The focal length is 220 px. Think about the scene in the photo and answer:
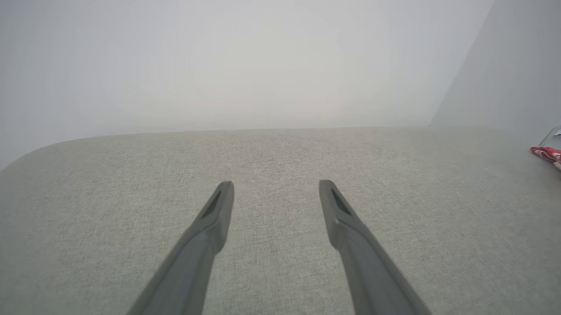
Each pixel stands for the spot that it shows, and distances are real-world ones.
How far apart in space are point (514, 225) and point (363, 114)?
0.419 m

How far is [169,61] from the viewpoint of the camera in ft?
1.375

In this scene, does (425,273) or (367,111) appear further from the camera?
(367,111)

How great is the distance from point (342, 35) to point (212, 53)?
286mm

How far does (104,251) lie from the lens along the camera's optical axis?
0.193 meters

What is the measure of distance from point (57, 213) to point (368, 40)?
62.0cm

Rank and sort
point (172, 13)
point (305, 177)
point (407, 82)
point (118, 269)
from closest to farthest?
point (118, 269) → point (305, 177) → point (172, 13) → point (407, 82)

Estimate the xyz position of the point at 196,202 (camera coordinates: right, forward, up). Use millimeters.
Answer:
(-92, 242, -57)

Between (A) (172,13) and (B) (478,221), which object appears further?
(A) (172,13)

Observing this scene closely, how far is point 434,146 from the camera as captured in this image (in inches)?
14.56

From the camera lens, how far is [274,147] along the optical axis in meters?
0.339

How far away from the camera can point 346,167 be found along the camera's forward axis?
0.985 ft

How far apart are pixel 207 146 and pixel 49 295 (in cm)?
22.7

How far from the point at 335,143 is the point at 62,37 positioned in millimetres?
508

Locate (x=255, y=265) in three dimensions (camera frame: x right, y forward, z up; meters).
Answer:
(-0.020, 0.190, -0.101)

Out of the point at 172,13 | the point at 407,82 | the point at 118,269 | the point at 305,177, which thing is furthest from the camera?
the point at 407,82

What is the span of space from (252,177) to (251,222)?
0.225 feet

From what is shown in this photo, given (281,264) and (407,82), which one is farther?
(407,82)

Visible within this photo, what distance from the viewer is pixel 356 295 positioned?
62mm

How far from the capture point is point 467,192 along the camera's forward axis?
0.275m

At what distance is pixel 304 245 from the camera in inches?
8.13

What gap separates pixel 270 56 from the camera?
0.459 m

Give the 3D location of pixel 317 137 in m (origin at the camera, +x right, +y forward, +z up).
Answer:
(0.066, 0.369, 0.025)
